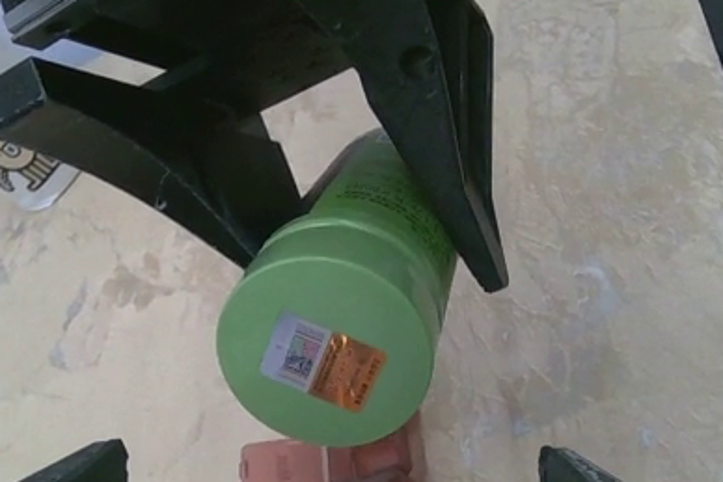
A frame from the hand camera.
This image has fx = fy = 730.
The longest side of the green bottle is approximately 6.8 centimetres.
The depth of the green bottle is 15.5 centimetres.
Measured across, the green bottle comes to 4.6 centimetres.
